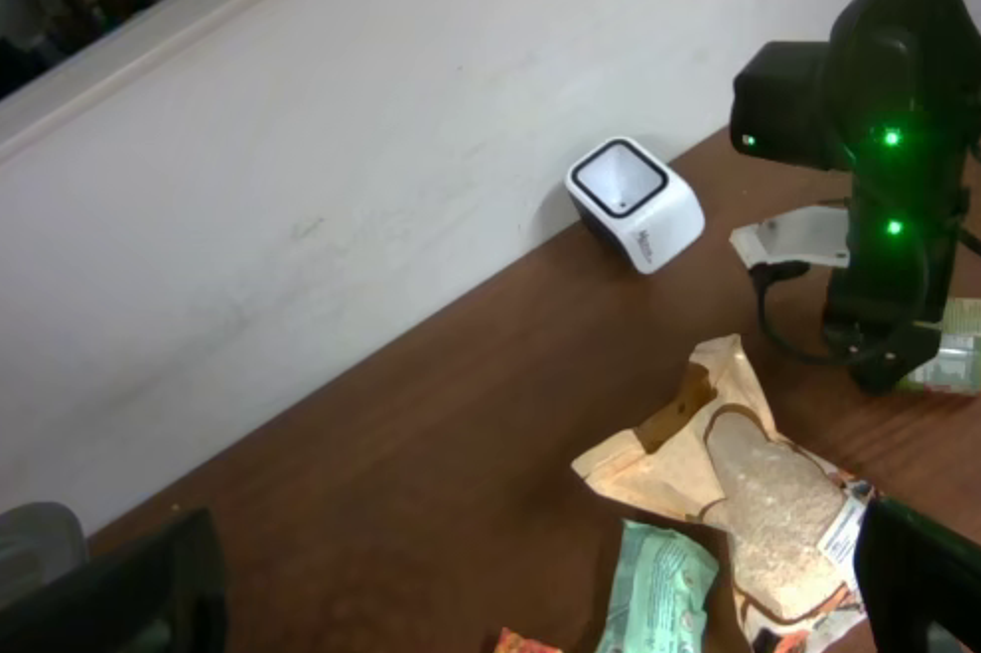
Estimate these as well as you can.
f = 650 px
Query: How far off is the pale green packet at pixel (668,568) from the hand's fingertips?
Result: approximately 358 mm
